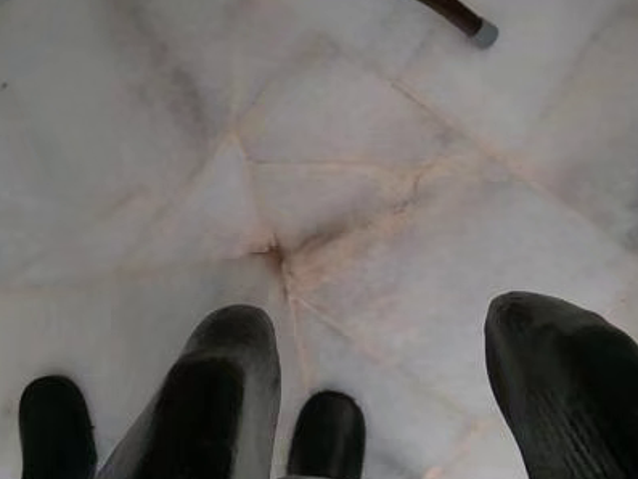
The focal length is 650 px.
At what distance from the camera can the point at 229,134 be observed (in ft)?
2.321

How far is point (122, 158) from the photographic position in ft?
2.339

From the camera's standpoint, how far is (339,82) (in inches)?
27.84

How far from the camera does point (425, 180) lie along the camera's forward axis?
680mm

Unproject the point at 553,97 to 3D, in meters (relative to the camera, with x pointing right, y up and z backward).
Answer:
(0.247, 0.149, -0.685)

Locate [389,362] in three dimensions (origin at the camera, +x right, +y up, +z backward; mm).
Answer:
(71, -124, -648)

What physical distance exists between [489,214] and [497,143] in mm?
76

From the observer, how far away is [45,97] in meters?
0.736

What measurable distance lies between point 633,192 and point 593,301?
0.398 ft

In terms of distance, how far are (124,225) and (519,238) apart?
0.415 m

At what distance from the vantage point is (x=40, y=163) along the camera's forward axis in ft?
2.360

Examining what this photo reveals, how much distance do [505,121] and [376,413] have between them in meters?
0.331

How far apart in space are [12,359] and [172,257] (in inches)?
7.83

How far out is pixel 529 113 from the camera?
0.684 metres

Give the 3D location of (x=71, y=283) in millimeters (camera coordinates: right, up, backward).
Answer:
(-263, -48, -690)

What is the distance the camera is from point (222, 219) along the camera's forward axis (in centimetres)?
69.0

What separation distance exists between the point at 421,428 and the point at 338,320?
0.438 feet

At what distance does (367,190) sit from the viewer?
683 millimetres
